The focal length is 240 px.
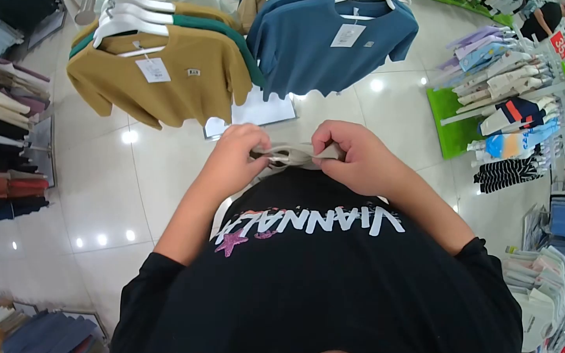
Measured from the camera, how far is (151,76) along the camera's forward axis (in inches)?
21.37

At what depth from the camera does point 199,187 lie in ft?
1.16

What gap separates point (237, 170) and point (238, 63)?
33.9 centimetres

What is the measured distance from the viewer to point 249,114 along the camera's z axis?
1503mm

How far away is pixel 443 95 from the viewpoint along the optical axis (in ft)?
5.15

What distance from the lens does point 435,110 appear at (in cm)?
176.9

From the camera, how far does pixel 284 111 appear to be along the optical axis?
5.090ft

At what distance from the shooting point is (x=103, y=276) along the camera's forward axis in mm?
1366

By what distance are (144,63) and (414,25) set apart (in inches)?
29.52

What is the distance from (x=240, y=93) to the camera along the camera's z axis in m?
0.69

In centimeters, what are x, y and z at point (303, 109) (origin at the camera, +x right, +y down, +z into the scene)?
(14.8, -46.0, 162.7)

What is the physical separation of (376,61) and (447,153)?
151.3 cm

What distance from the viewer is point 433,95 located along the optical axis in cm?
165.0

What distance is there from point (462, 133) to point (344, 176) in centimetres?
219.4

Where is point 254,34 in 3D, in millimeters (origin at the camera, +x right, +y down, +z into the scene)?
(-70, -359, 536)

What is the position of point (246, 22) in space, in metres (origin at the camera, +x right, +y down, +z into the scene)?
(-0.108, -0.477, 0.635)

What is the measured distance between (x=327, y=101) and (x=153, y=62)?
1356mm
